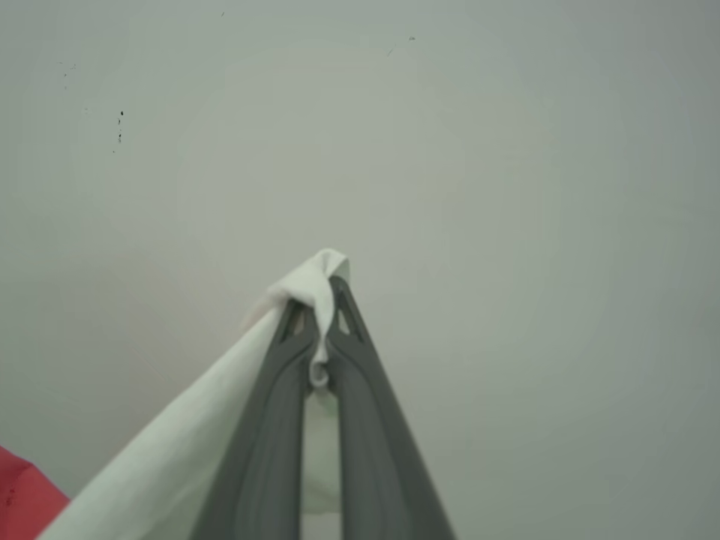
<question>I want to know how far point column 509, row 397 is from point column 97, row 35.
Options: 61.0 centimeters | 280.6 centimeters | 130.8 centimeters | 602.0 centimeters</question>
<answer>61.0 centimeters</answer>
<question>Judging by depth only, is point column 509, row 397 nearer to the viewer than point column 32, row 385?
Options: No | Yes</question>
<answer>Yes</answer>
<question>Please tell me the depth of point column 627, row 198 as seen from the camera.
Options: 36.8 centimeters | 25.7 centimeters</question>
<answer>36.8 centimeters</answer>
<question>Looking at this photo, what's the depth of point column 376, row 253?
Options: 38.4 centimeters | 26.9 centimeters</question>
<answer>38.4 centimeters</answer>
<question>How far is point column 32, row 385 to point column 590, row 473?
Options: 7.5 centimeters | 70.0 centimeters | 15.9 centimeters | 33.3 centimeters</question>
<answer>70.0 centimeters</answer>
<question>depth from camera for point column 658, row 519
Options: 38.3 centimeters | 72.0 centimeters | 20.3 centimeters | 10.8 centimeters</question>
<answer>38.3 centimeters</answer>
